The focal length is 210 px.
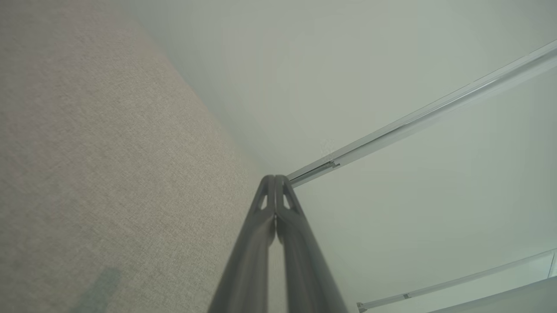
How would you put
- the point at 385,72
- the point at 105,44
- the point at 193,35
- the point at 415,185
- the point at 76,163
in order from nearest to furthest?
the point at 76,163 < the point at 105,44 < the point at 193,35 < the point at 385,72 < the point at 415,185

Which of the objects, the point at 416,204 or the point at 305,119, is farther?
the point at 416,204

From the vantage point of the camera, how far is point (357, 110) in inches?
26.93

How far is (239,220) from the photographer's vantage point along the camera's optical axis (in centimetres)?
29.6

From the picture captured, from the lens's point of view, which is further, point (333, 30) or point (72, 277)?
point (333, 30)

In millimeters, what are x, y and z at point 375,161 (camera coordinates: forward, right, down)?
(781, 356, -15)

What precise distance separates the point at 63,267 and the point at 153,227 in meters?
0.07

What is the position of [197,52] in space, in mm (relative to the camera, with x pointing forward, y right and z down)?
(586, -230, -317)

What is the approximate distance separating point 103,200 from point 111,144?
0.183 ft

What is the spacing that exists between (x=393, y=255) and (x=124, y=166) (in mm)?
1171

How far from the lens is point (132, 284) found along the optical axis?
0.15m

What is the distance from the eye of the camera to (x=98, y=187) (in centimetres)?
16.0

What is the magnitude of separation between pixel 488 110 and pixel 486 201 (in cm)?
38.6

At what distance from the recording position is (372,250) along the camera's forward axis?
1005 mm

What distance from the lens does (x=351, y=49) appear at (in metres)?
0.59

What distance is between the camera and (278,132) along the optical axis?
2.353 feet

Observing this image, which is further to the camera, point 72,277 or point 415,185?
point 415,185

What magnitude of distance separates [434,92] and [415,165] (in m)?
0.27

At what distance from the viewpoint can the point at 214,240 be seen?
0.777ft

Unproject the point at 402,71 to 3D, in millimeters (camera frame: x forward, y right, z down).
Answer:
(626, 372, -282)

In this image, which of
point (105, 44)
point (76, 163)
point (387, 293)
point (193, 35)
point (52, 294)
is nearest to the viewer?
point (52, 294)

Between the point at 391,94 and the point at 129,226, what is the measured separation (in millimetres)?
738

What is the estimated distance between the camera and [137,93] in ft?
0.81
